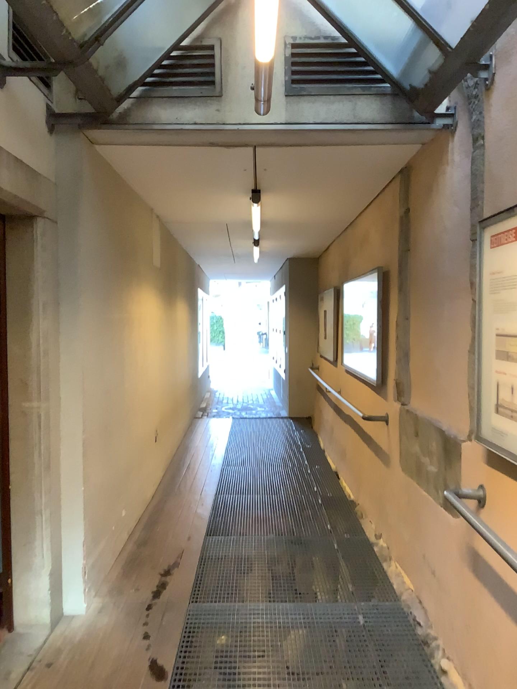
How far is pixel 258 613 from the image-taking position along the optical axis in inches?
123

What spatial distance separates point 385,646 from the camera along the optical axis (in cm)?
281

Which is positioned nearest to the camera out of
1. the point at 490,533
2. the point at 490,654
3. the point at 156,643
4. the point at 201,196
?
the point at 490,533

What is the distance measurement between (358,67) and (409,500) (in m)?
2.52

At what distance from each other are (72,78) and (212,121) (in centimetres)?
73

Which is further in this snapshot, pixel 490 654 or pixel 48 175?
pixel 48 175

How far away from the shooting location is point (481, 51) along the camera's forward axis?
2.22 metres

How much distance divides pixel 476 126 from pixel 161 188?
247 cm

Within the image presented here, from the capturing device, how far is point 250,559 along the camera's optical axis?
3.81 metres

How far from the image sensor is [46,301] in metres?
2.91

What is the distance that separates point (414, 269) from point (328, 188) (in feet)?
3.34

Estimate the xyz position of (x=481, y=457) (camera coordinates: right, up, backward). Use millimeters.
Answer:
(911, -472, -2361)

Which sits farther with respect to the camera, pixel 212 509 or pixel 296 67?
pixel 212 509

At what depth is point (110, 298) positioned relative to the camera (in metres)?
3.65

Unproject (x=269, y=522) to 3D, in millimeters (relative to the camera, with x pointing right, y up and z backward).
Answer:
(76, -1404, -4500)

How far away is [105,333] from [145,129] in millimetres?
1253

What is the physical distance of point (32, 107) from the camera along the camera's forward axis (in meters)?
2.64

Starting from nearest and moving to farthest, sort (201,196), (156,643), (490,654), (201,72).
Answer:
(490,654)
(156,643)
(201,72)
(201,196)

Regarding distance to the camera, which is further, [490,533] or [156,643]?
[156,643]

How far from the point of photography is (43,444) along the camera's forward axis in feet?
9.64

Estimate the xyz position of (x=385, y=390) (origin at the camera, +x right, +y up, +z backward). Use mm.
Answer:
(932, -355, -4277)

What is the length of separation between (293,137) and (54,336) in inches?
64.0

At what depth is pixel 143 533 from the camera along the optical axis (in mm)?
4234
